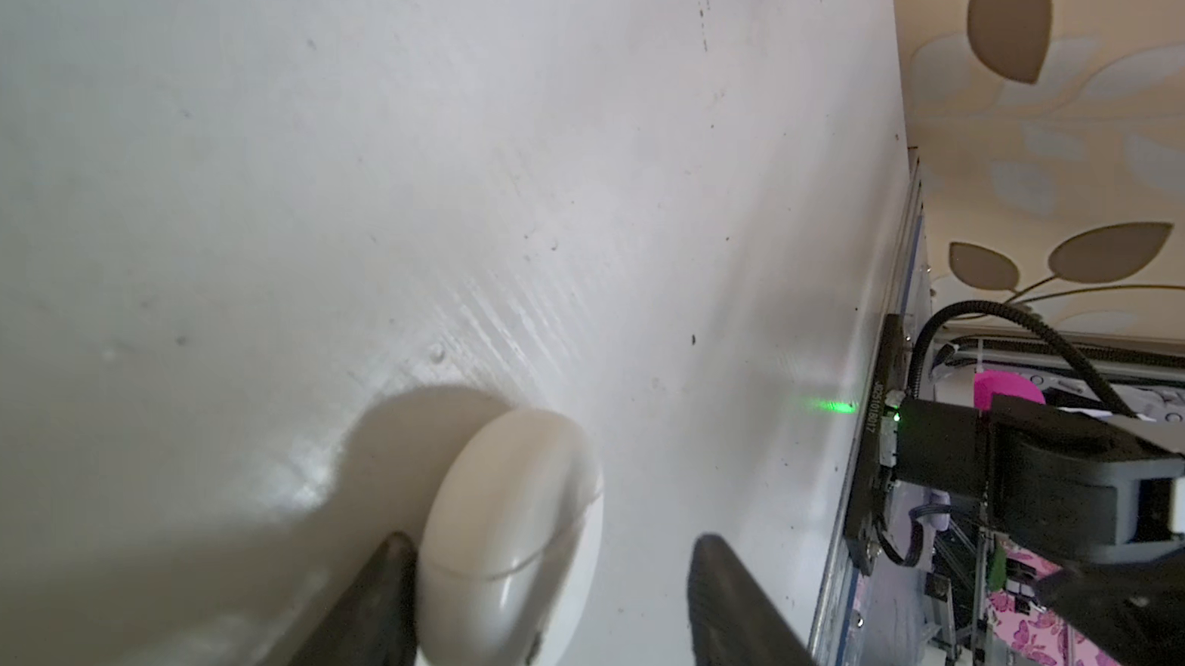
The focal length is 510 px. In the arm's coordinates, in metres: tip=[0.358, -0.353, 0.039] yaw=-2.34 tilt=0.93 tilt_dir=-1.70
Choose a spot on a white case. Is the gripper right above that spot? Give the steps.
White case: pixel (507, 512)
Where the gripper would land: (553, 565)
Offset right in the image: about -0.010 m
Offset up in the image: about 0.012 m
Image right, in the arm's axes = (cos(yaw), sin(yaw)) = (cos(-2.34), sin(-2.34)) = (-0.696, -0.718)
Image up, in the arm's axes = (-sin(yaw), cos(yaw)) = (0.718, -0.696)
Move = offset right * image right + offset up * image up = -0.010 * (-0.696, -0.718) + 0.012 * (0.718, -0.696) = (0.016, -0.001) m
Target = tip + move = (0.358, -0.353) + (0.016, -0.001) = (0.374, -0.354) m
Distance to move = sqrt(0.016^2 + (-0.001)^2) = 0.016 m
Lined up (within 0.02 m)? 0.016 < 0.02, so yes
